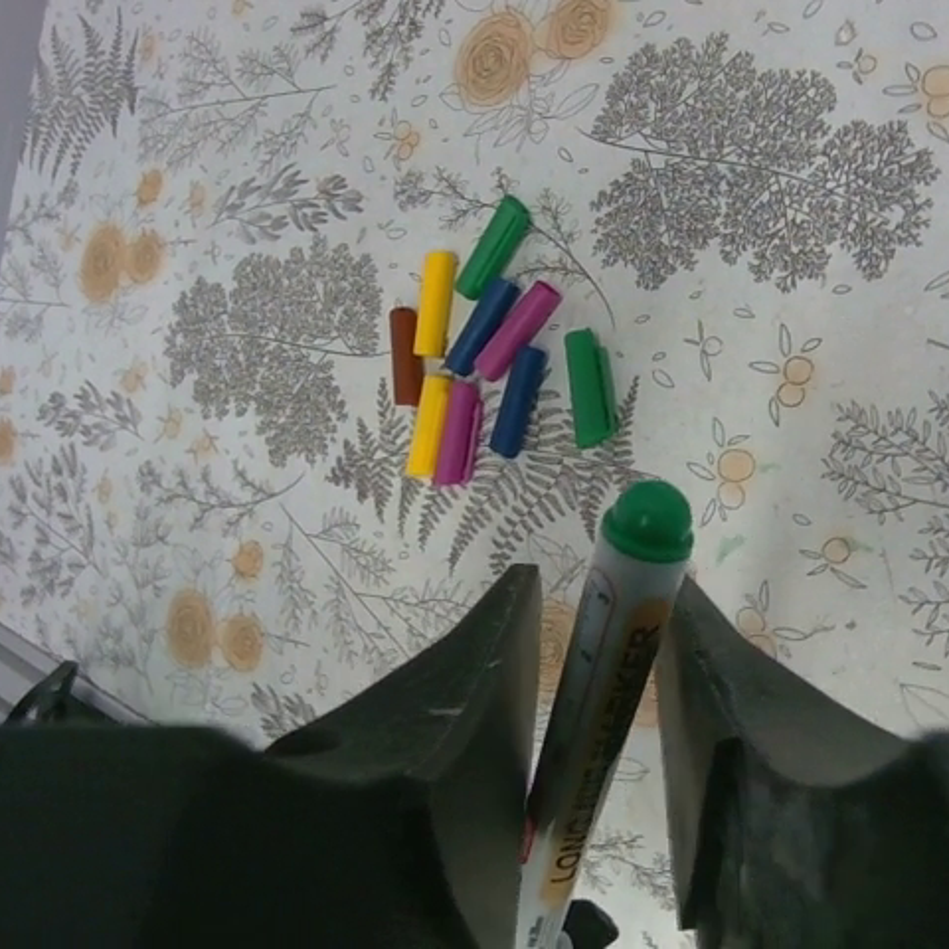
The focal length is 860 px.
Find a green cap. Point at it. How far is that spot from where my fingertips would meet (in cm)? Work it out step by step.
Where the fingertips would meet: pixel (598, 589), depth ≈ 14.9 cm
Green cap: pixel (649, 518), depth ≈ 10.5 cm
Ahead = object depth - fingertip depth = 10.5 - 14.9 = -4.4 cm
Right of the fingertips ≈ 0.6 cm
Down from the fingertips ≈ -1.4 cm
Distance = √(ahead² + right² + down²) = √((-4.4)² + 0.6² + (-1.4)²) = 4.7 cm
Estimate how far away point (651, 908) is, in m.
0.290
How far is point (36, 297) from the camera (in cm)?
51.4
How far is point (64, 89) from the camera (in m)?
0.512
